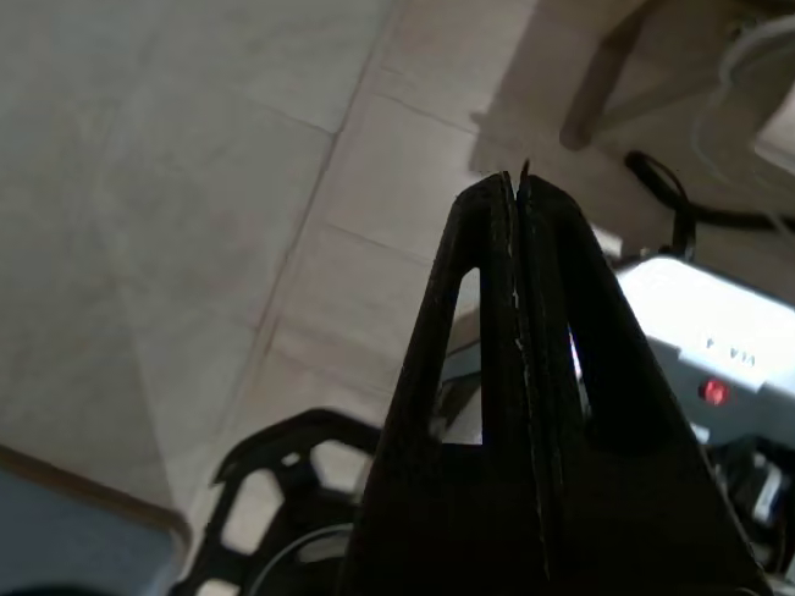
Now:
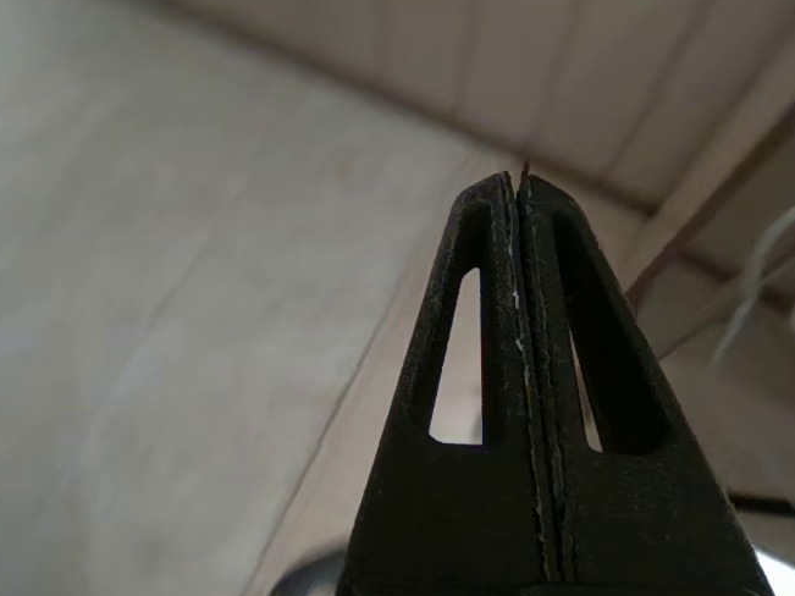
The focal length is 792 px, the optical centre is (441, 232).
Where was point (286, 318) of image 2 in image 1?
[274, 56]
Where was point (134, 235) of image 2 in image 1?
out of view
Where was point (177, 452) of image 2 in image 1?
[187, 193]
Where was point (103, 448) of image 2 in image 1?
[117, 193]
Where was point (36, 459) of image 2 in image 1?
[56, 206]
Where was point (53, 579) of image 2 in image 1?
[96, 307]
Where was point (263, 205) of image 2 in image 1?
out of view
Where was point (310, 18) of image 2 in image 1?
out of view
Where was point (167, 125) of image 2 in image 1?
out of view
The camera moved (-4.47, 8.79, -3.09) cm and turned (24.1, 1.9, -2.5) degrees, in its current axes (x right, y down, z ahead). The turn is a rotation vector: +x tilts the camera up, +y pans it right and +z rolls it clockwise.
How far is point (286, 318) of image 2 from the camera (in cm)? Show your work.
Match in image 1: (274, 56)
Lens distortion: small
Without the rotation = (274, 56) rotated by (-24.1, -1.9, 2.5) degrees = (248, 386)
Parallax in y = 386 - 318 = 68 px
Pixels from centre = 386 - 232 = 154 px
Depth = (focal length * move down - pixels from centre * move ahead) / parallax = (792 * 8.79 - 154 * (-3.09)) / 68 = (6961.68 - (-475.86)) / 68 = 7437.54 / 68 = 109.4 cm
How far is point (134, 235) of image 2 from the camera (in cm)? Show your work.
Match in image 1: out of view, so can't triangulate
Depth by eye ~ 113.6 cm
